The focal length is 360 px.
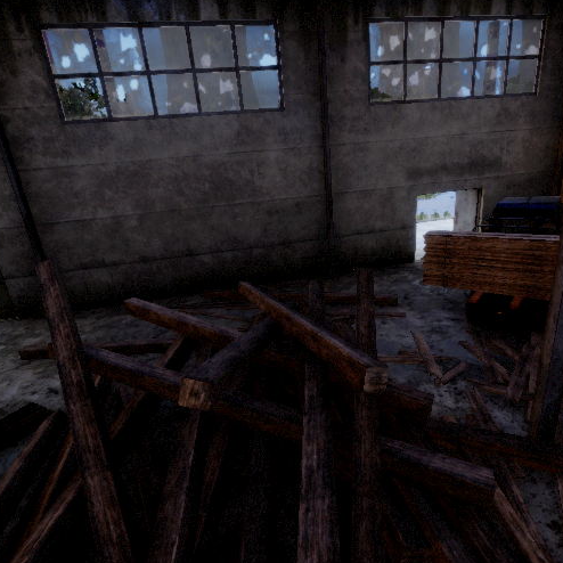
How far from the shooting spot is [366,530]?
249cm

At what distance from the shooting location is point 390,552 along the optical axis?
8.85 feet

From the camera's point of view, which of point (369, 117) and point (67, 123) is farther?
point (369, 117)

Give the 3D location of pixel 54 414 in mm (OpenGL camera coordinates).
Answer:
(-3215, -1894, -5242)

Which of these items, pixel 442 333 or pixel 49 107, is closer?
pixel 442 333

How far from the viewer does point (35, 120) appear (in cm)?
918

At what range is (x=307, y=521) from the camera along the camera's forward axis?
2.31m

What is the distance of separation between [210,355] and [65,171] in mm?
7271

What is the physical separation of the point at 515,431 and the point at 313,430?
314 centimetres

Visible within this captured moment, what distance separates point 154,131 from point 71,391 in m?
7.65

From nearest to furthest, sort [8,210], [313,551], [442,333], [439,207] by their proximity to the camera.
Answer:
1. [313,551]
2. [442,333]
3. [8,210]
4. [439,207]

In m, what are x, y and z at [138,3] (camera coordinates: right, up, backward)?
(-3.32, 6.46, -8.89)

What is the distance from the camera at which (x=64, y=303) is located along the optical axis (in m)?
5.13

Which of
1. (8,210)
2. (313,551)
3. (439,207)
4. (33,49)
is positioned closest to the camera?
(313,551)

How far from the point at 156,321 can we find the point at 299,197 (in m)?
6.15

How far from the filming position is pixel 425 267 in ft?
22.1

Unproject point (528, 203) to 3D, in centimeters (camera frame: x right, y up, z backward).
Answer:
(487, 153, -705)

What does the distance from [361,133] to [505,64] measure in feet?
16.0

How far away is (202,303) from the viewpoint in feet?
32.8

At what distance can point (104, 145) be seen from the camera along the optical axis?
31.4 ft

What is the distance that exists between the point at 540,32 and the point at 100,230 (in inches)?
549

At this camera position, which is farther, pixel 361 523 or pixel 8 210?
pixel 8 210

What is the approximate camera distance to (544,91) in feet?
36.8
